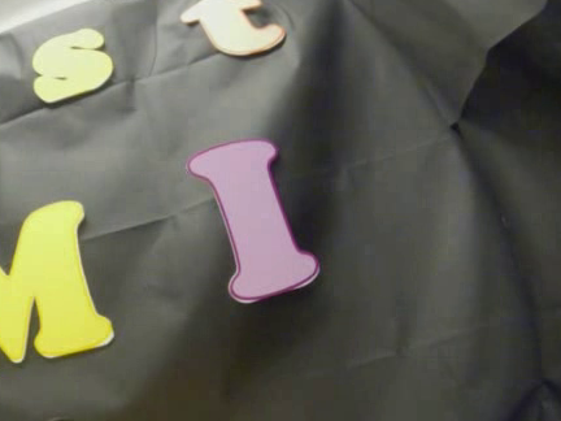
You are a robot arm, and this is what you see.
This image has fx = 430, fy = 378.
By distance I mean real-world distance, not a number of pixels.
* **the point at (238, 92) / the point at (94, 274) distance:** 19.1 inches
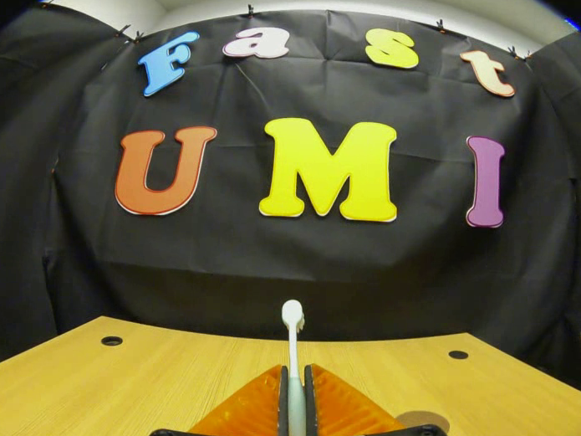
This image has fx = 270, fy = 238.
* **the point at (270, 87) / the point at (507, 215) distance:** 31.9 inches
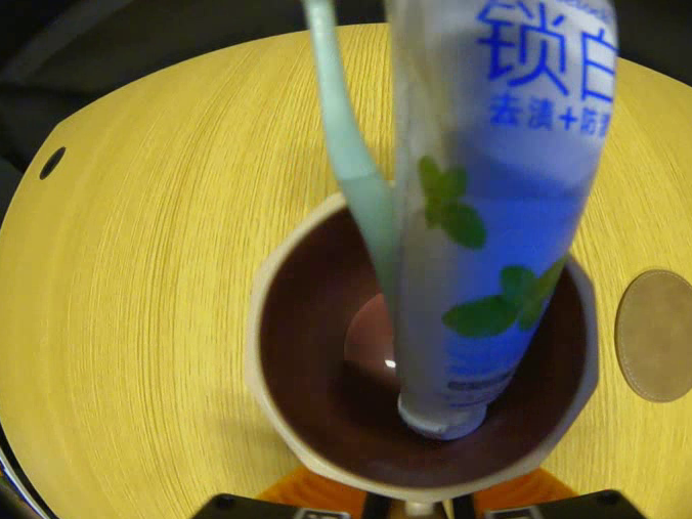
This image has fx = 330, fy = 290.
* **the point at (262, 439) / the point at (209, 435) distance:** 1.4 inches
